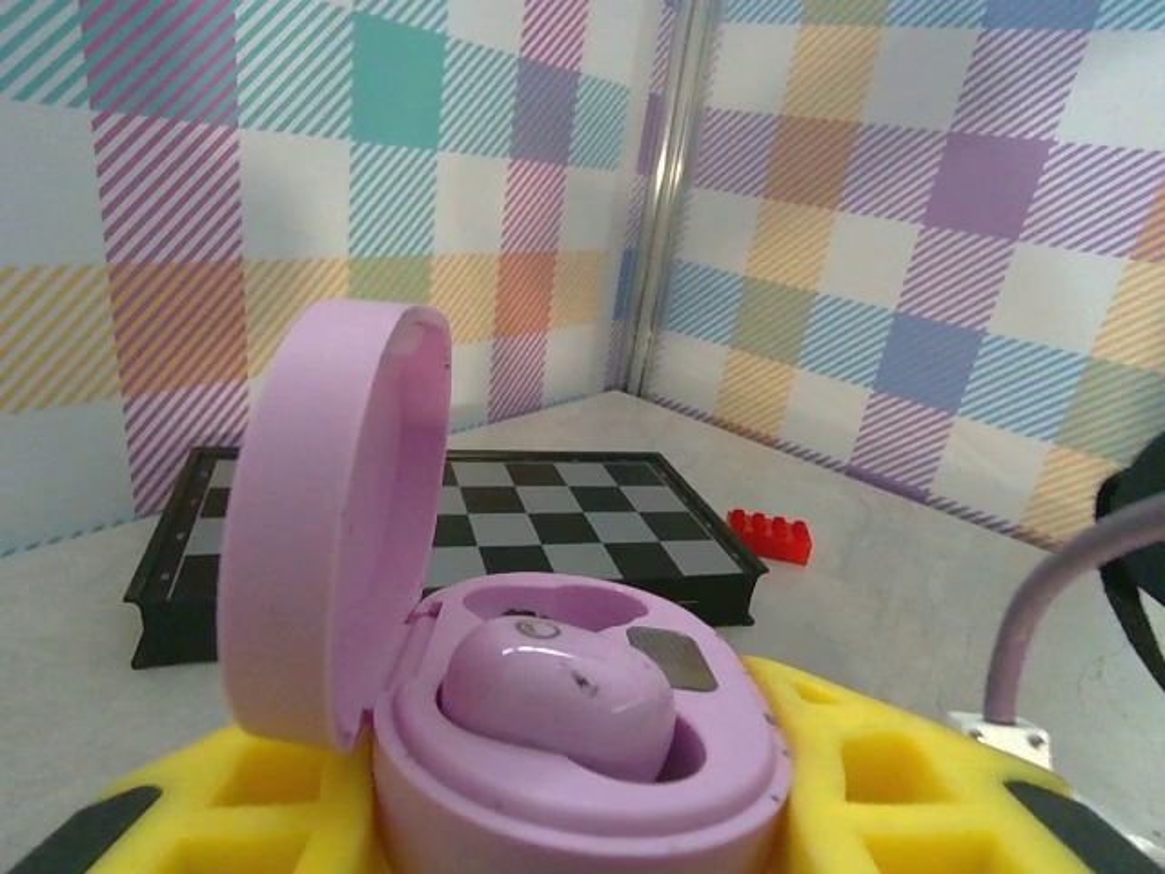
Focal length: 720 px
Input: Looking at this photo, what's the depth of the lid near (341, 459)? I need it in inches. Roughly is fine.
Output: 2 inches, roughly.
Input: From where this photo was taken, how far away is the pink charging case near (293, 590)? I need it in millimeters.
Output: Close to 50 millimeters.
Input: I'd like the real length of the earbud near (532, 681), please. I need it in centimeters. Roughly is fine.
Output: I'd say 2 centimeters.
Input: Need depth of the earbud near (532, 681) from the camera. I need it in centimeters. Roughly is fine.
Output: Maybe 6 centimeters.
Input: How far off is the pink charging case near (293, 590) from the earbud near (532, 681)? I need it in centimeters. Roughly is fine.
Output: 2 centimeters
